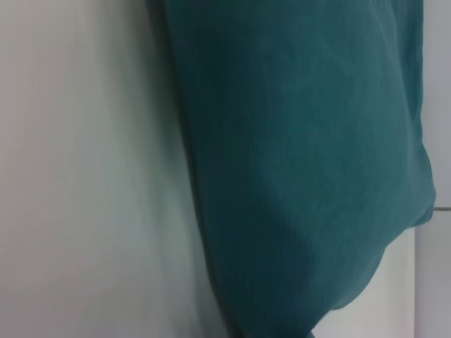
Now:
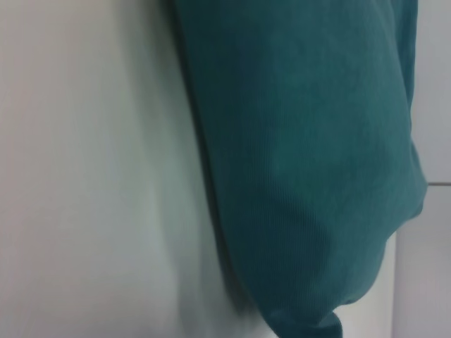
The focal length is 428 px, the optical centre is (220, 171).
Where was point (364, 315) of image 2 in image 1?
out of view
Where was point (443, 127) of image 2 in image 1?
out of view
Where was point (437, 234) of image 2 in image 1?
out of view
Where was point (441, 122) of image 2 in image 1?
out of view
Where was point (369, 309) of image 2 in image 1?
out of view
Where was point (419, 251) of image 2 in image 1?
[436, 282]
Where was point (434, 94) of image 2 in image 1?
[447, 118]
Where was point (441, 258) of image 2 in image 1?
out of view
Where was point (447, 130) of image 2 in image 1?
out of view
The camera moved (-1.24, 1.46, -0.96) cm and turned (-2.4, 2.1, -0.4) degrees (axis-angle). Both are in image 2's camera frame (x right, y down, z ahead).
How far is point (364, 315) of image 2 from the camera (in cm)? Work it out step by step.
Same point in image 1: out of view, so can't triangulate
Depth ≈ 44.1 cm
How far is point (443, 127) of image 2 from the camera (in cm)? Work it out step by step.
Same point in image 1: out of view, so can't triangulate
Depth ≈ 67.2 cm
